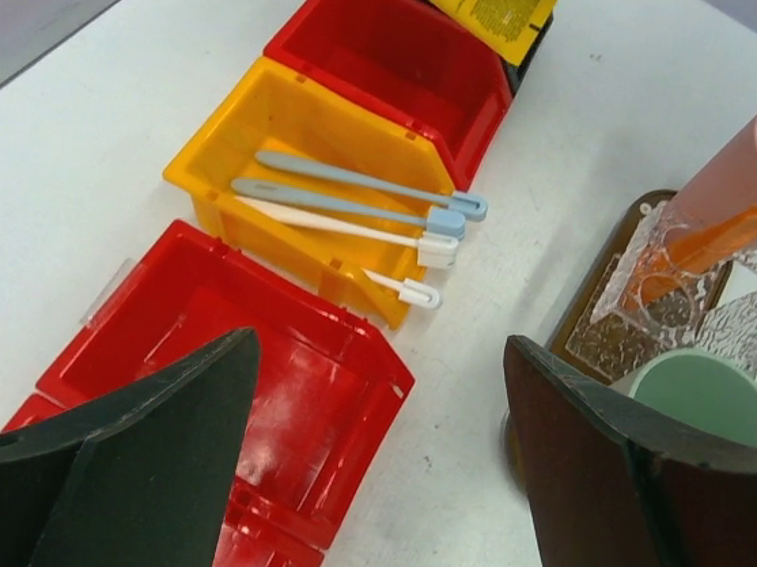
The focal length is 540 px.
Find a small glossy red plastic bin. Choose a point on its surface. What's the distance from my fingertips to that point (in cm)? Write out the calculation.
Where the fingertips would meet: pixel (378, 345), depth: about 14.9 cm
Small glossy red plastic bin: pixel (362, 38), depth: about 47.5 cm
Forward = object depth - fingertip depth = 47.5 - 14.9 = 32.6 cm
Right of the fingertips: about -2.6 cm
Down from the fingertips: about -23.5 cm
Straight-line distance = sqrt(forward^2 + right^2 + down^2) = sqrt(32.6^2 + (-2.6)^2 + (-23.5)^2) = 40.3 cm
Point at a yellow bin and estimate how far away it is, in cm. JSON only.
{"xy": [277, 110], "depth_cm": 41.0}
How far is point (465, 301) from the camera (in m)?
0.426
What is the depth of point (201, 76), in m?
0.454
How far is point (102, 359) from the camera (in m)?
0.302
